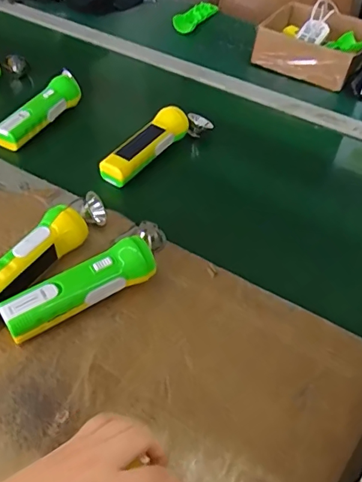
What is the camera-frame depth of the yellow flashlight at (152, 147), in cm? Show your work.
Opposite edges: (102, 179), (200, 115)
True size parallel to the image plane ~ 17.7 cm
Apparent size = sqrt((200 - 102)**2 + (179 - 115)**2) = 117 px
Focal length ~ 460 px
Distance from the camera = focal length * true size / apparent size = 460 * 17.7 / 117 = 69.6 cm
